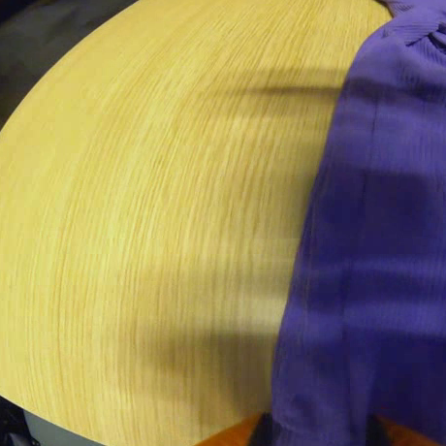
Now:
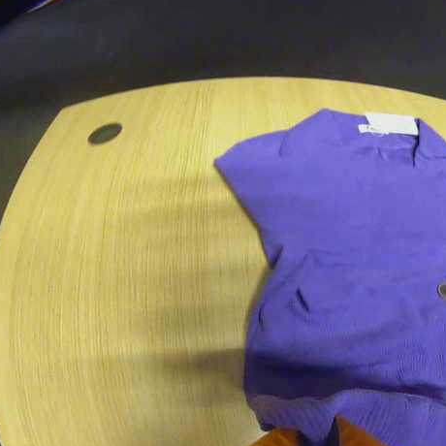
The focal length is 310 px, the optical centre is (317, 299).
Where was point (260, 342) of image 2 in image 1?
[371, 62]
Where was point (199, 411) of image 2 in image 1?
[236, 126]
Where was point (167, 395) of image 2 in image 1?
[199, 106]
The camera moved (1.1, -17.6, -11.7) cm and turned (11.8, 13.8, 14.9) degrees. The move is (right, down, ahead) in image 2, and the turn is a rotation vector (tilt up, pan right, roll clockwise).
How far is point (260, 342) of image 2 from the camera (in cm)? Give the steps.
Match in image 1: (371, 62)
Lens distortion: too large to triangulate
Depth by eye ≈ 27.9 cm
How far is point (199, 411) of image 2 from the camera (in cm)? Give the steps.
Match in image 1: (236, 126)
Lens distortion: too large to triangulate
Depth by eye ≈ 25.5 cm
